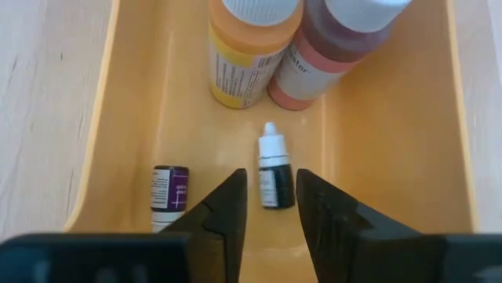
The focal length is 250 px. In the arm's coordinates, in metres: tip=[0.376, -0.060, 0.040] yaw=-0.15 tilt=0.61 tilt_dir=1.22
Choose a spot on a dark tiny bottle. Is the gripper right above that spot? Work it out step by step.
Dark tiny bottle: pixel (274, 170)
Where the gripper would land: (261, 189)
Offset right in the picture ~ 0.007 m
Offset up in the picture ~ 0.010 m
Picture right, in the arm's axes = (cos(yaw), sin(yaw)) = (cos(-0.15), sin(-0.15)) = (0.989, -0.149)
Picture up, in the arm's axes = (-sin(yaw), cos(yaw)) = (0.149, 0.989)
Move = offset right * picture right + offset up * picture up = 0.007 * (0.989, -0.149) + 0.010 * (0.149, 0.989) = (0.008, 0.009) m
Goal = tip + move = (0.376, -0.060) + (0.008, 0.009) = (0.384, -0.051) m
Length of the move = sqrt(0.008**2 + 0.009**2) = 0.012 m
Lined up (within 0.02 m)? 0.012 < 0.02, so yes
